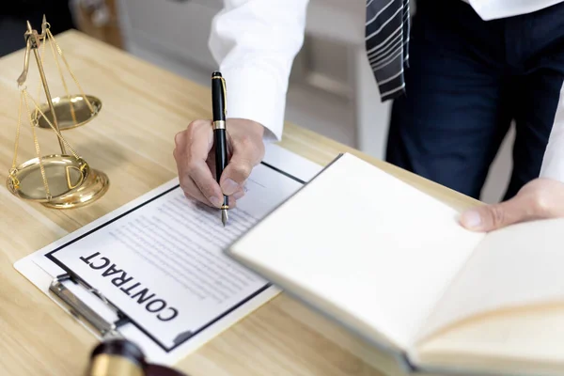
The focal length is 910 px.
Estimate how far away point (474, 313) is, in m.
0.59
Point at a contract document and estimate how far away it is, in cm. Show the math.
Position in the image: (170, 261)
Edge pixels: (46, 292), (320, 168)
Apparent size = sqrt((320 - 46)**2 + (292 - 168)**2) = 301 px
True size ~ 24.7 cm
Distance from the camera = focal length * true size / apparent size = 910 * 24.7 / 301 = 74.7 cm
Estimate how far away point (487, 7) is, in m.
0.88
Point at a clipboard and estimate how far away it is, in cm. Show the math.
Position in the image: (110, 311)
Edge pixels: (62, 308), (319, 167)
Apparent size = sqrt((319 - 62)**2 + (308 - 167)**2) = 293 px
True size ~ 22.9 cm
Distance from the camera = focal length * true size / apparent size = 910 * 22.9 / 293 = 71.1 cm
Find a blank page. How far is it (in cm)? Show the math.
Position in the image: (362, 248)
Edge pixels: (249, 231), (462, 265)
Apparent size = sqrt((462 - 249)**2 + (265 - 231)**2) = 216 px
True size ~ 15.5 cm
Distance from the camera = focal length * true size / apparent size = 910 * 15.5 / 216 = 65.3 cm
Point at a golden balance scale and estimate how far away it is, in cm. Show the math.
Position in the image: (55, 117)
Edge pixels: (44, 16), (63, 208)
Apparent size = sqrt((63 - 44)**2 + (208 - 16)**2) = 193 px
True size ~ 17.7 cm
Distance from the camera = focal length * true size / apparent size = 910 * 17.7 / 193 = 83.5 cm
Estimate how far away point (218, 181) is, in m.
0.79
